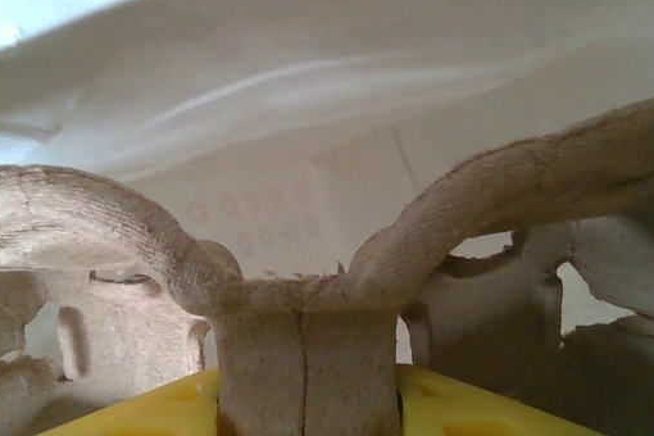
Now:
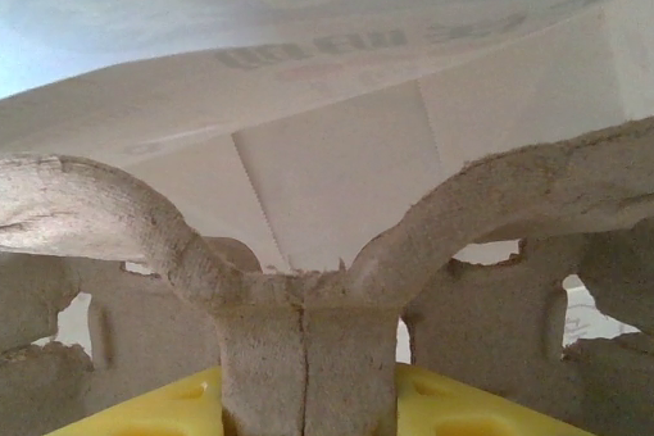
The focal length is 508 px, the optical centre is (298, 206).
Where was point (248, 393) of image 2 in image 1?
moved
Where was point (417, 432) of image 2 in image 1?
on the gripper
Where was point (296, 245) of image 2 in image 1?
hidden
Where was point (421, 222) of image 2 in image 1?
moved
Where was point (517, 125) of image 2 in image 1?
hidden
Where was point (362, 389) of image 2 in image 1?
moved
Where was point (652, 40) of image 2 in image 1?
out of view
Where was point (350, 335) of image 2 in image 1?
moved
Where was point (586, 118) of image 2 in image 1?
out of view
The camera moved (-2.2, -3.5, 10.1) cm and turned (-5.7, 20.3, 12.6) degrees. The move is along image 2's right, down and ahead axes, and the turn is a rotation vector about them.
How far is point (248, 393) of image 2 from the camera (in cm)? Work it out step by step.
Same point in image 1: it moved, so can't triangulate
Estimated depth ~ 7.2 cm
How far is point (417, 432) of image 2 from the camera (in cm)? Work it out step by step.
Same point in image 1: it moves with the camera, so can't triangulate
Estimated depth ~ 6.6 cm
